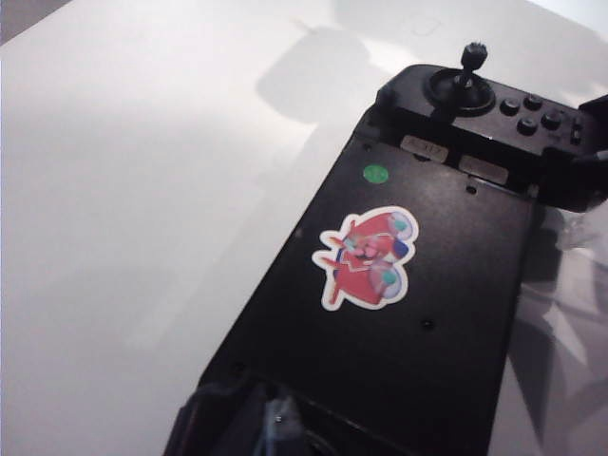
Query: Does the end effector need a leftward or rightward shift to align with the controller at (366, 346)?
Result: Right
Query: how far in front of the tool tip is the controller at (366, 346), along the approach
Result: 30 mm
